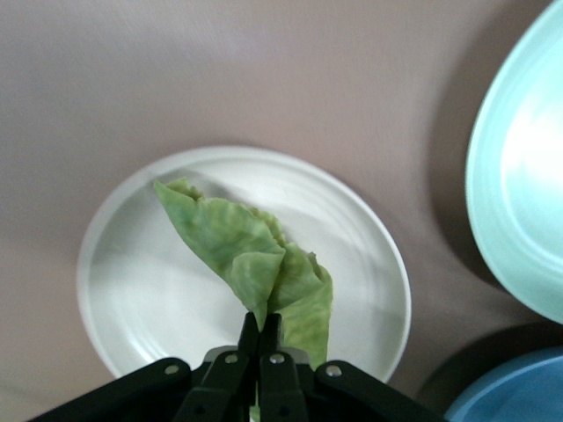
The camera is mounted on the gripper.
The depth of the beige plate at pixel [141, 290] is 9 inches.
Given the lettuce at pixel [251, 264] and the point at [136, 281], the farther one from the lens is the point at [136, 281].
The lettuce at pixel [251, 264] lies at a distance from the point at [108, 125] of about 5 inches.
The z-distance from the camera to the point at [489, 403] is 9 inches.
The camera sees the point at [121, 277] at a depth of 8 inches.
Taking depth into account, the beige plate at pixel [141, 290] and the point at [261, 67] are 6 inches apart.
